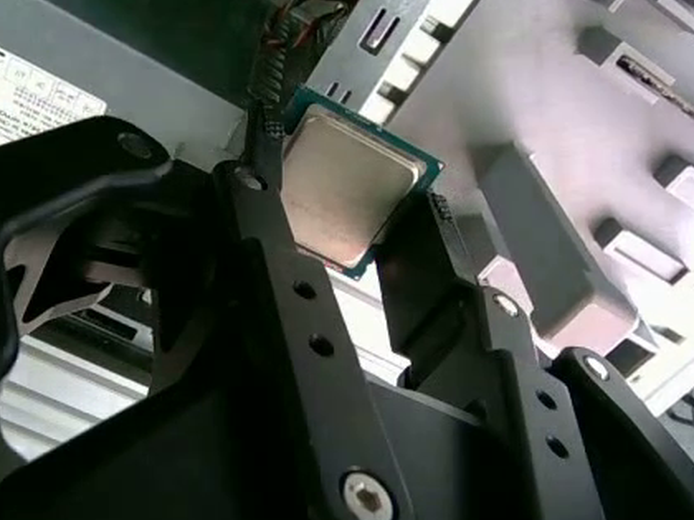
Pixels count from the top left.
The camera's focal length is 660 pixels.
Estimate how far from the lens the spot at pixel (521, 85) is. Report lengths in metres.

0.344

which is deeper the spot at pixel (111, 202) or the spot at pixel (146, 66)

spot at pixel (146, 66)

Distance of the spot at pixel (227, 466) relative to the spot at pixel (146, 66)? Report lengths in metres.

0.141

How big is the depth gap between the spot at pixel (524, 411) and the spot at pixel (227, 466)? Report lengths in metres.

0.024

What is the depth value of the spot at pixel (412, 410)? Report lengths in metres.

0.089

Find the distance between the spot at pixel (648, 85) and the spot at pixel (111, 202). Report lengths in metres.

0.301

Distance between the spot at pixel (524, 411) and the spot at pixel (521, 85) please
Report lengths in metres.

0.283

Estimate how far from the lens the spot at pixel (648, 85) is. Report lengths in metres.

0.324

